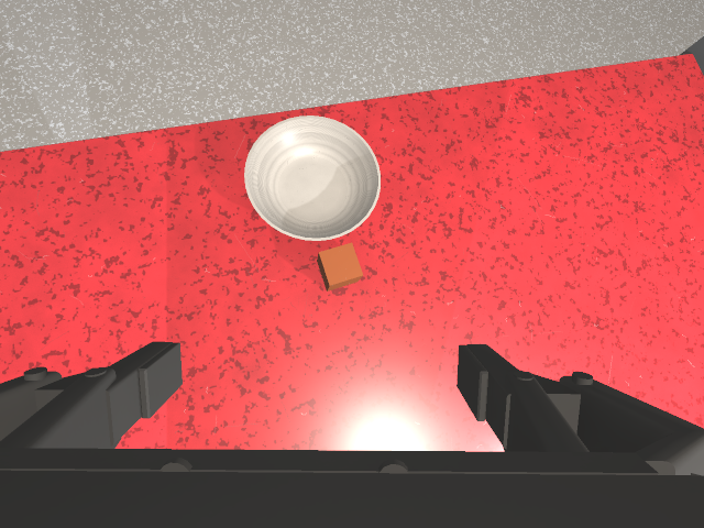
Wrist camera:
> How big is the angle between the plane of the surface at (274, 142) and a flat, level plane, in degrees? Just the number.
52
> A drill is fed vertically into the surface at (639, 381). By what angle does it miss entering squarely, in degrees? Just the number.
0
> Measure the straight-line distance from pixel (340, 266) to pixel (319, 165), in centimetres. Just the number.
14
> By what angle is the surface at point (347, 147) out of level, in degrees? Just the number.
47
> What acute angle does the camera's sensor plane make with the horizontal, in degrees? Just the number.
16
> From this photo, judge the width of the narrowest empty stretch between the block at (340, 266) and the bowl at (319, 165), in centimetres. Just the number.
1
